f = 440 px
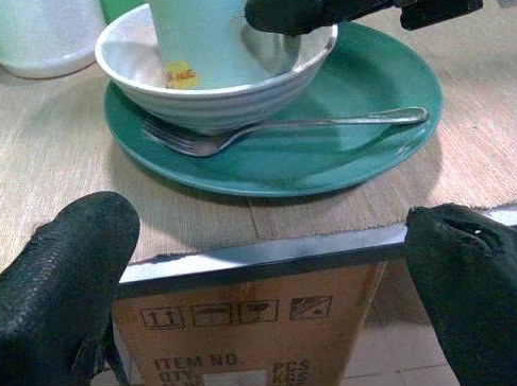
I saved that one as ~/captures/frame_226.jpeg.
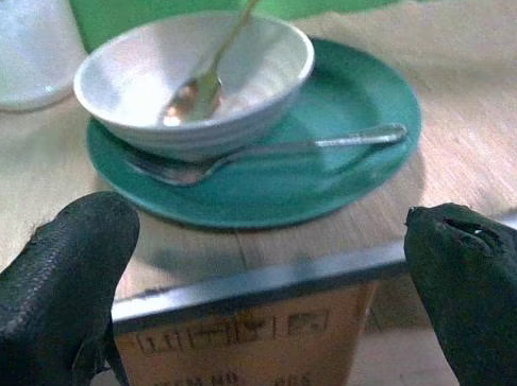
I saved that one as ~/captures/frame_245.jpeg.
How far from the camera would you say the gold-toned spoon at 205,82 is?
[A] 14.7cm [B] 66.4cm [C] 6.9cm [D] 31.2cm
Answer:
D
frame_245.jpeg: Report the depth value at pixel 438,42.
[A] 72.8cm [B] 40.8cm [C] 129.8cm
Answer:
B
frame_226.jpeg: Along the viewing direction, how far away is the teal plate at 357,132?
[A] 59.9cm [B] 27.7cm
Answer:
B
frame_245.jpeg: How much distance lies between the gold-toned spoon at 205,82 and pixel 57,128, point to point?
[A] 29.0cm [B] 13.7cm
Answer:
B
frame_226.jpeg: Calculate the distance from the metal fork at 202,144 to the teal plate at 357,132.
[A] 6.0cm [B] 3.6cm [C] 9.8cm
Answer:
C
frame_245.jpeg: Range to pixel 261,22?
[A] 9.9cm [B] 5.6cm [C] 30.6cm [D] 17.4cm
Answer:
C
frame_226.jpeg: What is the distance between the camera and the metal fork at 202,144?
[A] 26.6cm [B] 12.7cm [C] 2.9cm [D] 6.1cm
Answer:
A
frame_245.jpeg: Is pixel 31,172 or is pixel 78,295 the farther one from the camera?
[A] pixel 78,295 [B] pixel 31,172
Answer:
B
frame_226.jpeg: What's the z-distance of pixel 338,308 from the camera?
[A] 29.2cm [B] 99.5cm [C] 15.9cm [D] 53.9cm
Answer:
D
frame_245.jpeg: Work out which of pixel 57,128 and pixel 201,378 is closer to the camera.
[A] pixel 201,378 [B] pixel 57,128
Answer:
B
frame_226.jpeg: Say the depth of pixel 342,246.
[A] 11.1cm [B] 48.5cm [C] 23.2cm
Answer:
C
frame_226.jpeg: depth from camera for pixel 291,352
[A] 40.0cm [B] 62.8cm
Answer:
B
